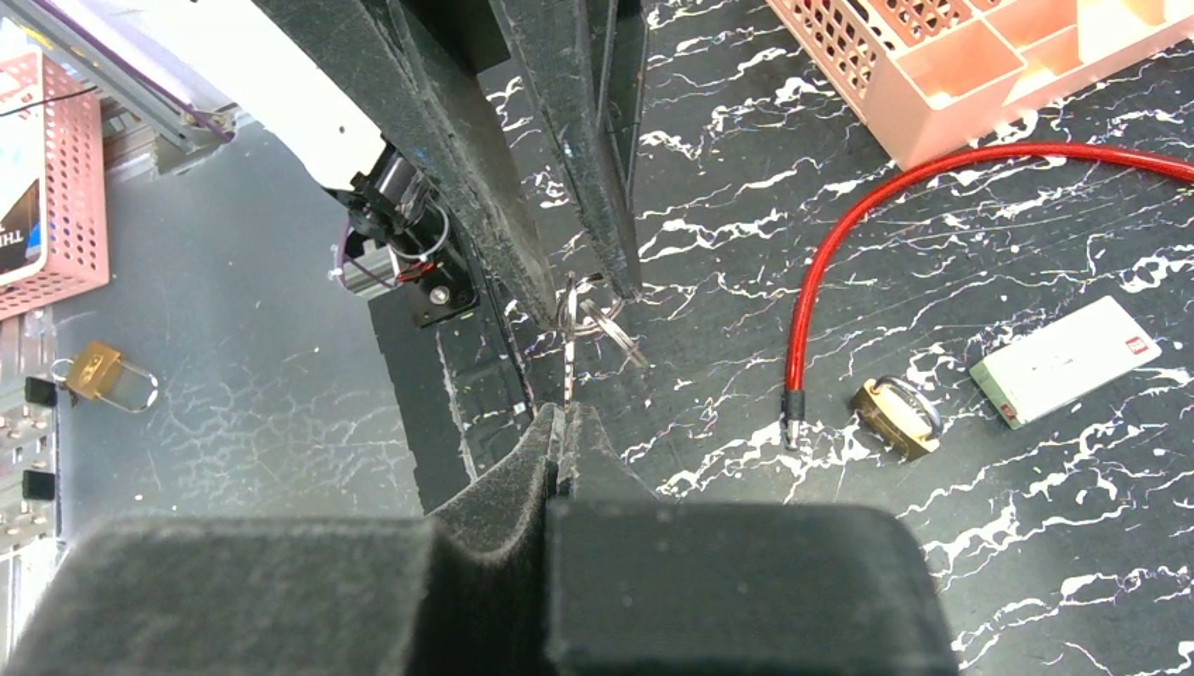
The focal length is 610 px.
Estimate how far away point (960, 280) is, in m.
0.527
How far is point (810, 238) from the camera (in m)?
0.566
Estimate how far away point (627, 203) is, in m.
0.149
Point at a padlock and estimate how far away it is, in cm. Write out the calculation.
Pixel: (889, 402)
Edge pixels: (864, 384), (938, 447)
Size in pixels = √((938 − 864)² + (447 − 384)²) = 97 px
True size ≈ 6.8 cm
Depth = focal length × true size ÷ size in pixels = 610 × 6.8 ÷ 97 = 42.8 cm
